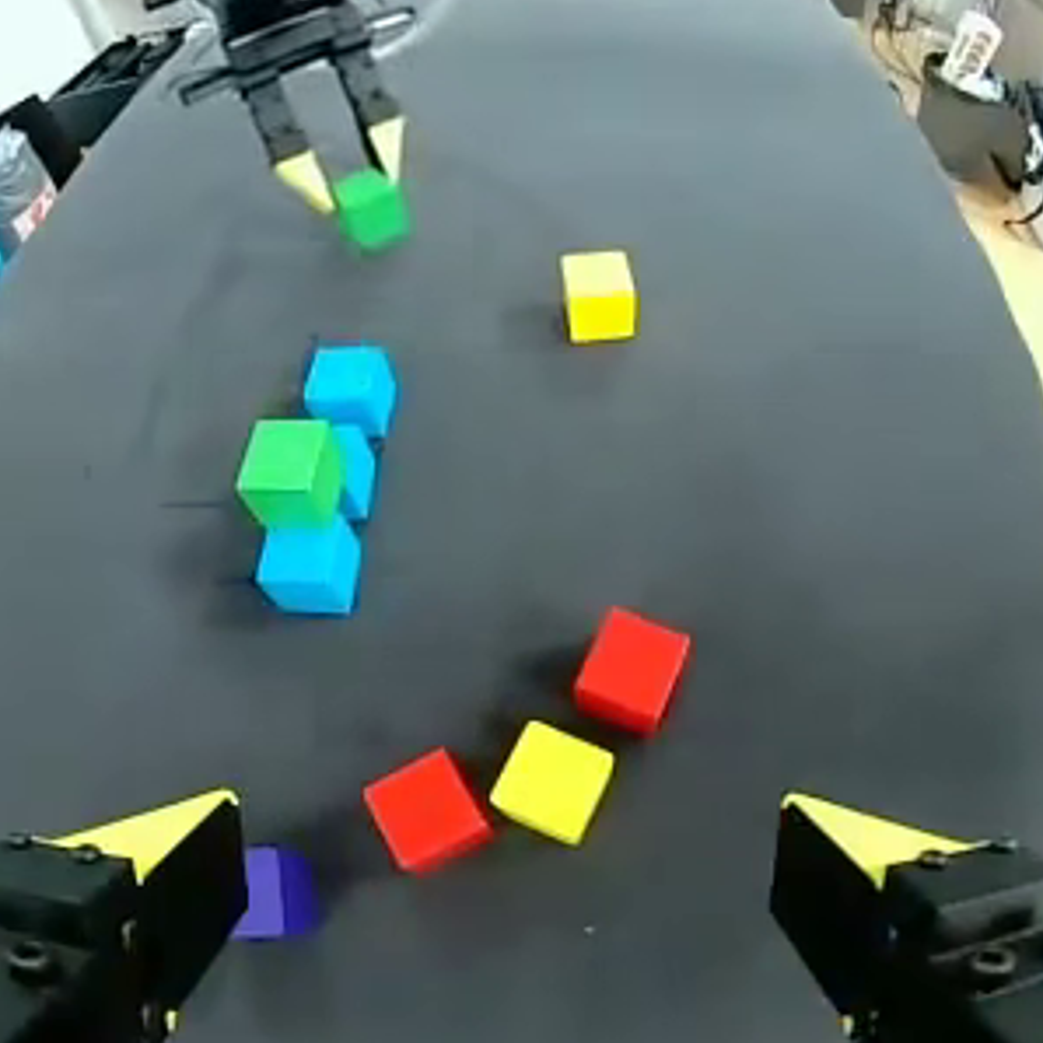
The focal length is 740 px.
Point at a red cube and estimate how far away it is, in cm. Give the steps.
Location: (631, 670)
Edges: (609, 723), (652, 623)
Span in the image = √((652 - 609)² + (723 - 623)²) = 109 px
Actual span ≈ 3.6 cm
Depth = focal length × actual span / span in the image = 740 × 3.6 / 109 = 24.4 cm
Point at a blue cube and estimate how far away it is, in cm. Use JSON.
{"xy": [351, 379], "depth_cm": 30.7}
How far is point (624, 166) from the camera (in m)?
0.410
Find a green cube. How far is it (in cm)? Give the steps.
Location: (288, 470)
Edges: (288, 421), (288, 526)
Span in the image = 526 - 421 = 105 px
Actual span ≈ 3.8 cm
Depth = focal length × actual span / span in the image = 740 × 3.8 / 105 = 26.8 cm
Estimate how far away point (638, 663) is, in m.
0.237
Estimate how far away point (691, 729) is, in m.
0.253
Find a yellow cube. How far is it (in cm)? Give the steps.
Location: (554, 775)
Edges: (508, 759), (595, 803)
Span in the image = √((595 - 508)² + (803 - 759)²) = 97 px
Actual span ≈ 3.1 cm
Depth = focal length × actual span / span in the image = 740 × 3.1 / 97 = 23.6 cm
